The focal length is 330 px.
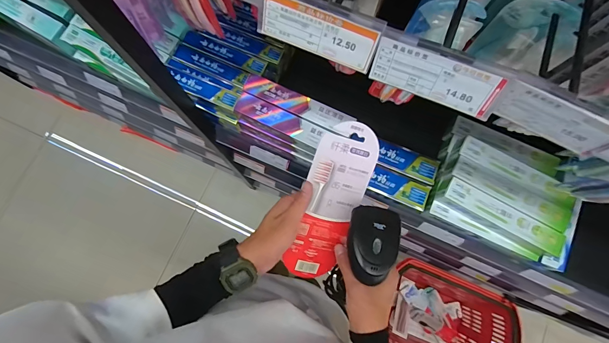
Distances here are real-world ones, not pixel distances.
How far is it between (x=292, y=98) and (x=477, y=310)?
1.13m

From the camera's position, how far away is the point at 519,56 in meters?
0.34

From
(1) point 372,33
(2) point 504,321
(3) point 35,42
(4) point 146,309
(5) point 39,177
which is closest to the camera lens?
(1) point 372,33

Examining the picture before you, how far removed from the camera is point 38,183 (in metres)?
1.55

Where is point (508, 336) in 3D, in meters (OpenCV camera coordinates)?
(0.667, 0.537, 1.067)

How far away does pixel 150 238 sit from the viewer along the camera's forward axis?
2.07 meters

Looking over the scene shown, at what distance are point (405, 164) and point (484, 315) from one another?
88.2 centimetres

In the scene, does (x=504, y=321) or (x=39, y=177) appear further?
(x=39, y=177)

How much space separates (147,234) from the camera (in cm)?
205.1

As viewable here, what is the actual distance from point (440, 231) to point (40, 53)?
1.08 metres

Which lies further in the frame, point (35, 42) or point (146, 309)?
point (35, 42)

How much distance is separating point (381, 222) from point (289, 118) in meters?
0.28

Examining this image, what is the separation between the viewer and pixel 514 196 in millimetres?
604

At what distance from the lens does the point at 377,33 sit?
0.25m

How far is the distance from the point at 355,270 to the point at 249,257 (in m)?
0.13

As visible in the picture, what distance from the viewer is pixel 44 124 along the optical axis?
1541 mm

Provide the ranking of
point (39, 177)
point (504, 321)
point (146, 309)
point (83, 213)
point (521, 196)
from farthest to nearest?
point (83, 213) > point (39, 177) > point (504, 321) > point (521, 196) > point (146, 309)

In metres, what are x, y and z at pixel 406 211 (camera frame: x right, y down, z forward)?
(0.218, 0.085, 0.700)

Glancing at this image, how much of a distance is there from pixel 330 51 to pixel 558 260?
639 mm

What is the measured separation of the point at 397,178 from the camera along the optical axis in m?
0.67

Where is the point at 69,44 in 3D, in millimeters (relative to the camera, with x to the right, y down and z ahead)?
(-488, -263, 678)

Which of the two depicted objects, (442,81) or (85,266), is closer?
(442,81)

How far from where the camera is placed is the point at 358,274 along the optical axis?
0.39 meters
